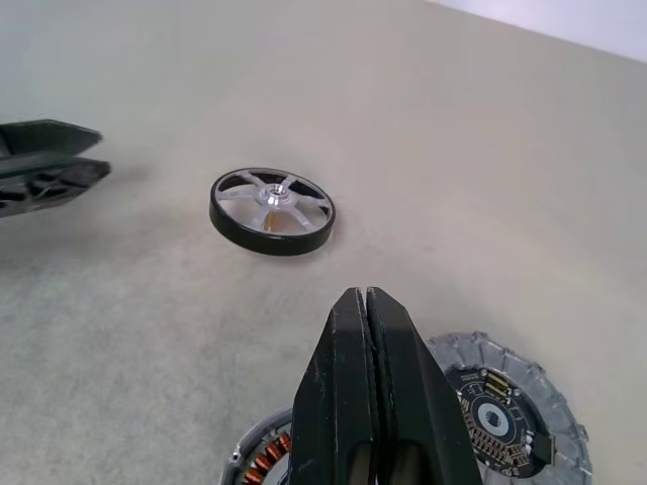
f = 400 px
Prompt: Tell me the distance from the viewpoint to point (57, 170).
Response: 23.1cm.

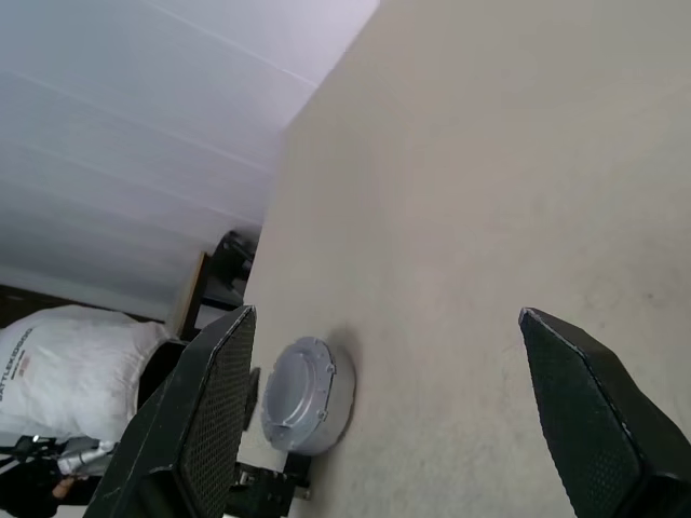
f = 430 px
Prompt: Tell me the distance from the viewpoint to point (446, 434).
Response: 21.9cm.

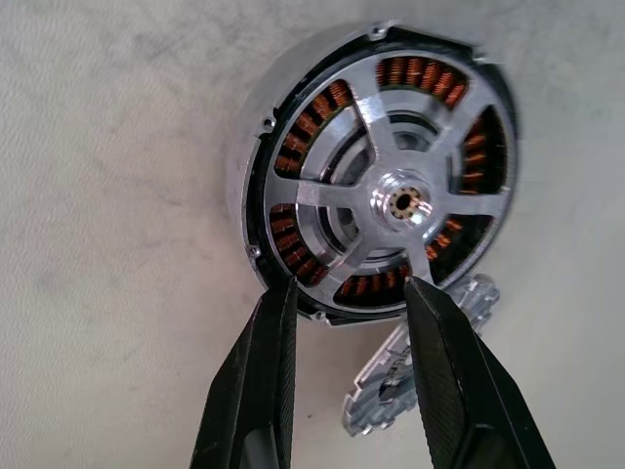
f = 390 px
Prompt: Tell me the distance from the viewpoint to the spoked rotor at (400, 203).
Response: 10.7cm.

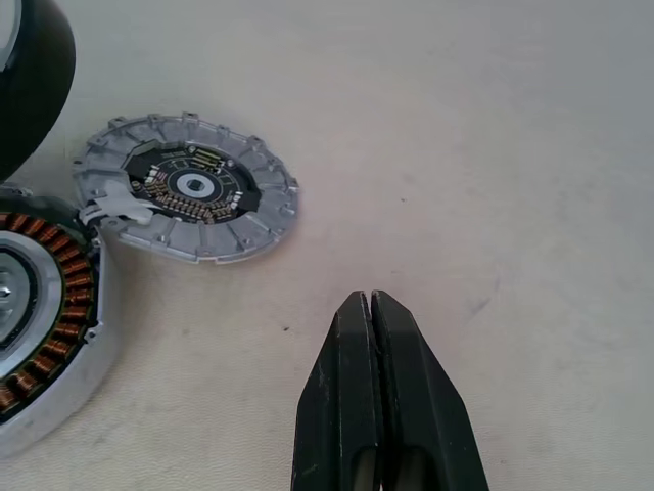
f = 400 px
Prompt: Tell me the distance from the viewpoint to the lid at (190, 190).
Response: 16.7cm.

